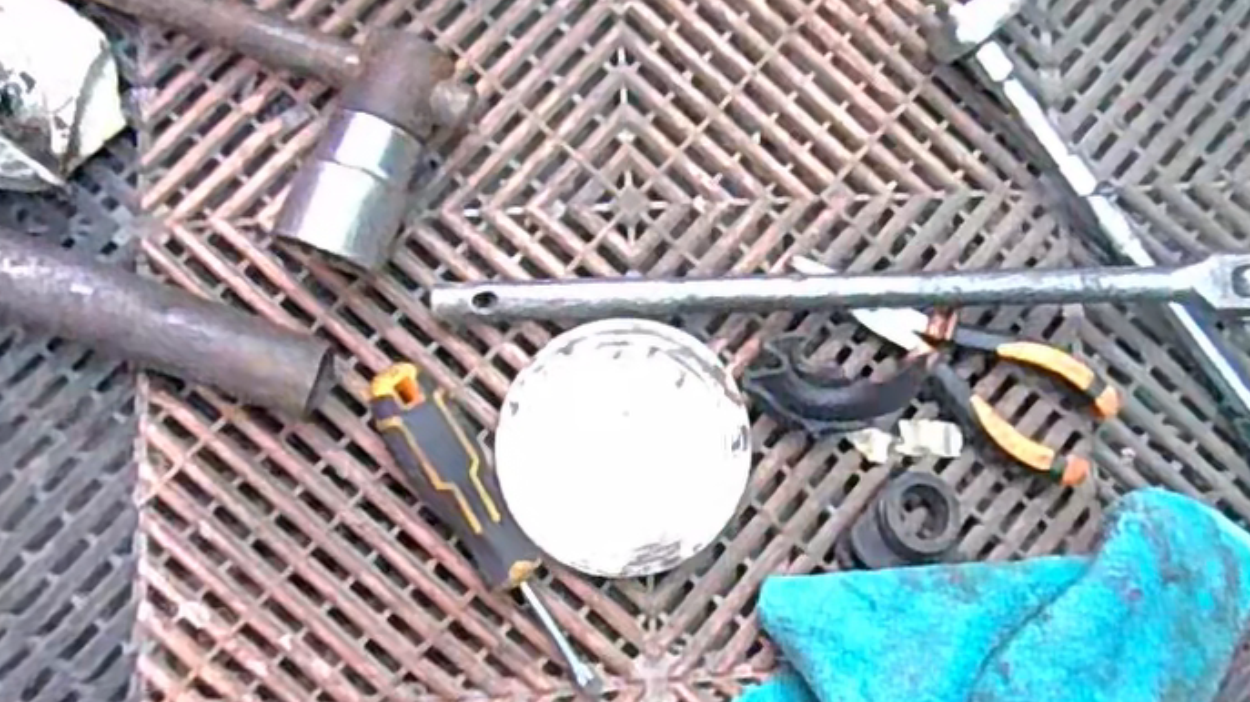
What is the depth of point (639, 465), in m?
0.435
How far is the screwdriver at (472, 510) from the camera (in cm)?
42.2
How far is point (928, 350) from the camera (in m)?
0.452
